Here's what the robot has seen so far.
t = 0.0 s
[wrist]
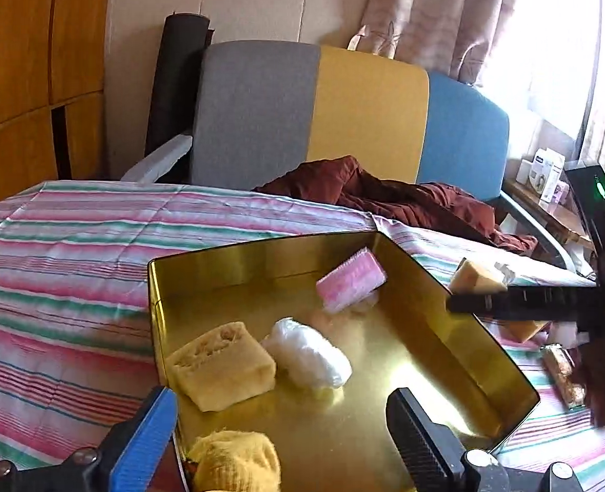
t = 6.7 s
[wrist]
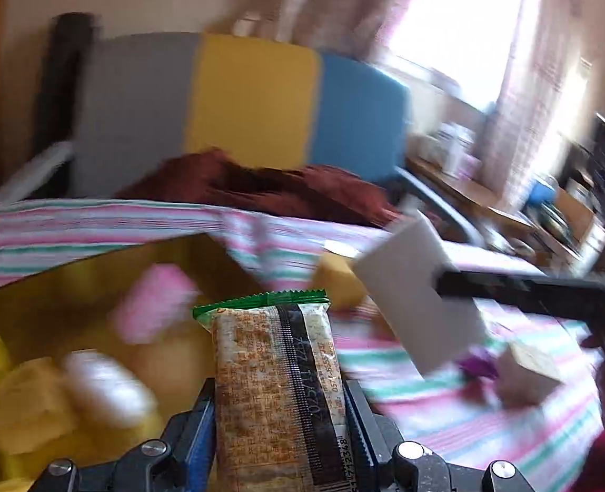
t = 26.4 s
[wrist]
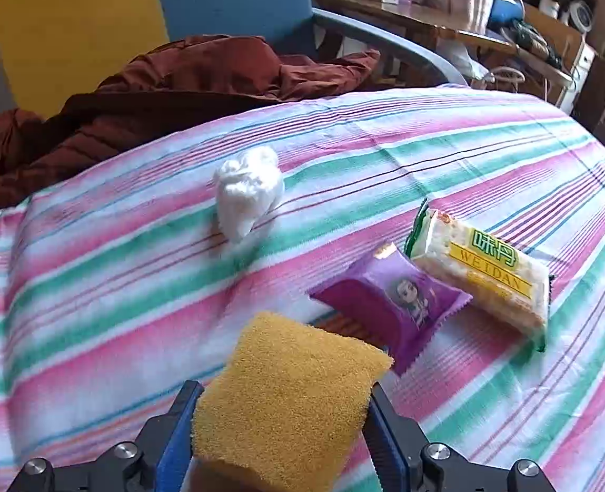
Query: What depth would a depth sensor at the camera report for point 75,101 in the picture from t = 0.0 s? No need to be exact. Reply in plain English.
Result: The depth of point 75,101 in the picture from t = 0.0 s is 35 inches.
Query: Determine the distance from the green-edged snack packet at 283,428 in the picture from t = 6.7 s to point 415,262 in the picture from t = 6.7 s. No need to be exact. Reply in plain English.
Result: Measured point to point, the green-edged snack packet at 283,428 in the picture from t = 6.7 s and point 415,262 in the picture from t = 6.7 s are 5 inches apart.
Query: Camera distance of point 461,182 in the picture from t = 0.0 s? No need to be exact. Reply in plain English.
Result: In camera coordinates, point 461,182 in the picture from t = 0.0 s has a depth of 41 inches.
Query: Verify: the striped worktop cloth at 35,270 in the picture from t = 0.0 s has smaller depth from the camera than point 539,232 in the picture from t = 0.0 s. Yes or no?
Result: yes
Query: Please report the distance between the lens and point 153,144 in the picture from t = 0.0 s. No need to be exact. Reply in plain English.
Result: Point 153,144 in the picture from t = 0.0 s lies at roughly 41 inches from the camera.
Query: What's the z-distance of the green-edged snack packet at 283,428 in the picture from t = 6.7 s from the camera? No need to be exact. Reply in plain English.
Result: Along the camera's viewing axis, the green-edged snack packet at 283,428 in the picture from t = 6.7 s is 3 inches out.
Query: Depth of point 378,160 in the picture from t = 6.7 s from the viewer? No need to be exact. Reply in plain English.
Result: Measured from the camera, point 378,160 in the picture from t = 6.7 s is 44 inches away.
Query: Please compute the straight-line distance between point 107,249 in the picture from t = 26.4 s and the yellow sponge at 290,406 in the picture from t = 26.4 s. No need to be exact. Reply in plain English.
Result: In the real scene, point 107,249 in the picture from t = 26.4 s and the yellow sponge at 290,406 in the picture from t = 26.4 s are separated by 6 inches, point to point.
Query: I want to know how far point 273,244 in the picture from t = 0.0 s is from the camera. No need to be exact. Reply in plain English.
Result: The camera's distance to point 273,244 in the picture from t = 0.0 s comes out to 14 inches.
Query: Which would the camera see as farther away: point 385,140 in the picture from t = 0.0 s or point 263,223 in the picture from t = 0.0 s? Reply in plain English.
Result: Ranking point 385,140 in the picture from t = 0.0 s and point 263,223 in the picture from t = 0.0 s by depth, the farther comes out as point 385,140 in the picture from t = 0.0 s.
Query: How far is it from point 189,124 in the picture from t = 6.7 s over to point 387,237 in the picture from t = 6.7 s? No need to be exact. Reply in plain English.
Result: Straight-line distance, point 189,124 in the picture from t = 6.7 s to point 387,237 in the picture from t = 6.7 s: 35 inches.
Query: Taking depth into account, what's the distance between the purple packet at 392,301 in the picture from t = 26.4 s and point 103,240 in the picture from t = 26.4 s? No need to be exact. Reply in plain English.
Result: The vector from the purple packet at 392,301 in the picture from t = 26.4 s to point 103,240 in the picture from t = 26.4 s has a length of 7 inches.
